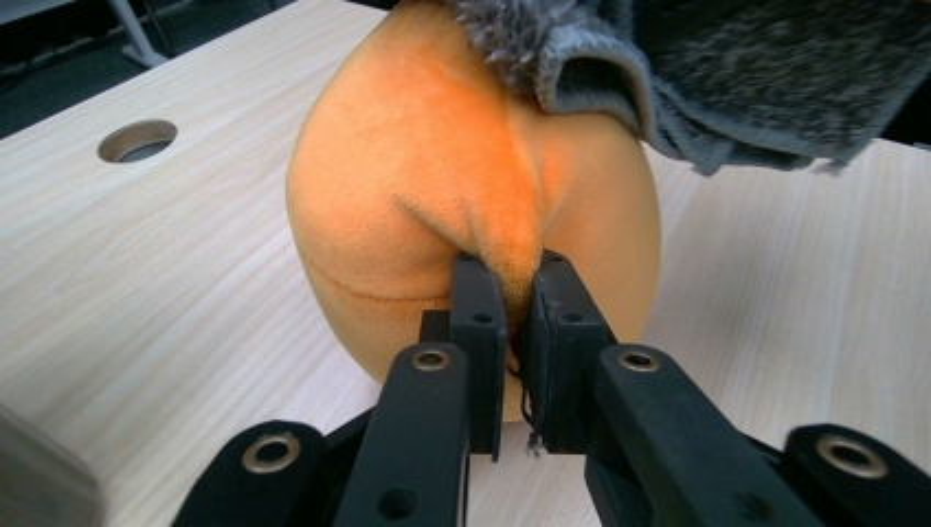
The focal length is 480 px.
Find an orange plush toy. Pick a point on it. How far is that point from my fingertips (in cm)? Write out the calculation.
Where the fingertips would meet: at (506, 295), depth ≈ 11.4 cm
Orange plush toy: at (438, 170), depth ≈ 9.3 cm
Ahead = object depth - fingertip depth = 9.3 - 11.4 = -2.1 cm
Right of the fingertips ≈ -1.5 cm
Down from the fingertips ≈ -2.6 cm
Straight-line distance = √(ahead² + right² + down²) = √((-2.1)² + (-1.5)² + (-2.6)²) = 3.7 cm
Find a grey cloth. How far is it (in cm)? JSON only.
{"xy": [745, 82], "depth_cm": 13.7}
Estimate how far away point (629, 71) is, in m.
0.127
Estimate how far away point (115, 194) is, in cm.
28.1
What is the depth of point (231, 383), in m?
0.199
